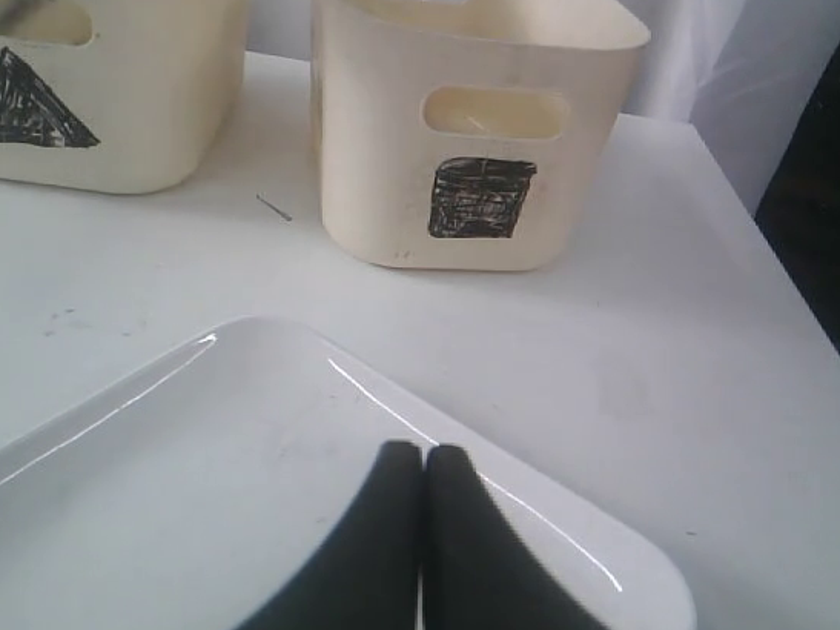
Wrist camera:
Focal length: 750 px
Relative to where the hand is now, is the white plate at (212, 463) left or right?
Left, as far as I can tell.
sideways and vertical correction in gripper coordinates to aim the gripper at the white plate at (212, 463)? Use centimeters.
It's 8.1 cm left and 9.4 cm down in the gripper's frame.
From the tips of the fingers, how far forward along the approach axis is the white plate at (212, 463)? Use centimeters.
15.8 cm along the approach axis.
